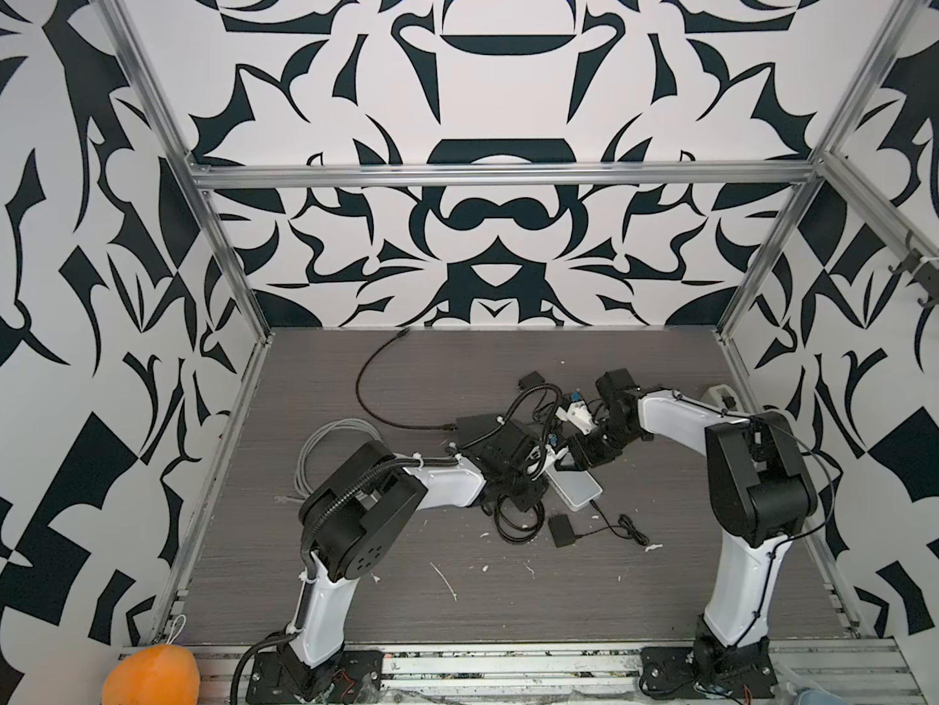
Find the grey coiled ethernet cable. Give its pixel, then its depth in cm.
(312, 439), 101.6 cm
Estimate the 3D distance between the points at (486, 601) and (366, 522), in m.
0.410
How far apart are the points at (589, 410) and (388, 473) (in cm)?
47.3
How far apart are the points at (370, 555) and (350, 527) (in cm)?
4.6
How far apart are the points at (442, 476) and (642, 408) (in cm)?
32.9
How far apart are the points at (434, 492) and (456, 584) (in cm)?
32.1
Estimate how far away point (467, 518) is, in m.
0.925
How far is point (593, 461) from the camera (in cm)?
88.3
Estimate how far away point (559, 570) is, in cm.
86.6
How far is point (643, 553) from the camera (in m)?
0.884
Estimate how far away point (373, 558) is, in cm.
54.2
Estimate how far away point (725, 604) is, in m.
0.631
